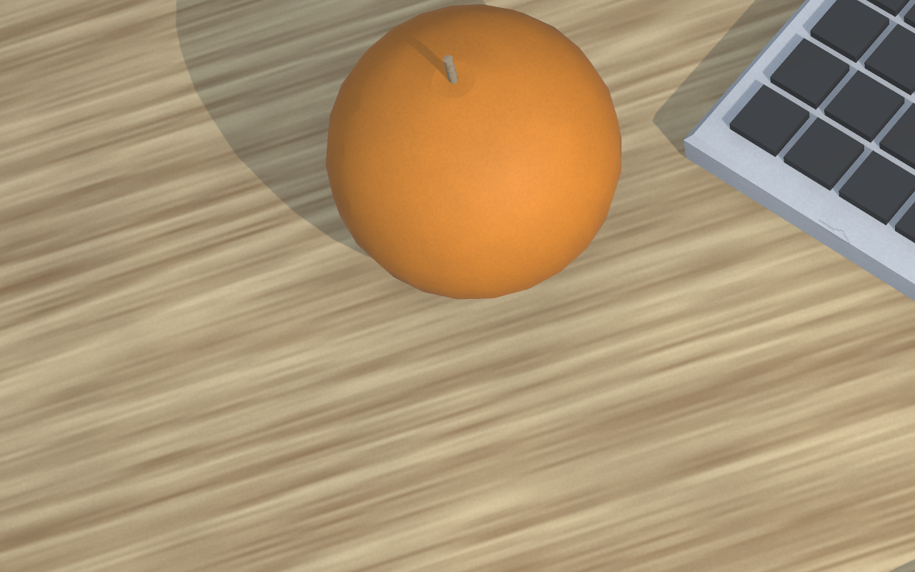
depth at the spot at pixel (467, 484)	76 cm
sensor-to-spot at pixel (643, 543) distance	75 cm
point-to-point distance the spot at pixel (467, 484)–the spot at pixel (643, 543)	5 cm
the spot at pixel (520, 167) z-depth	73 cm
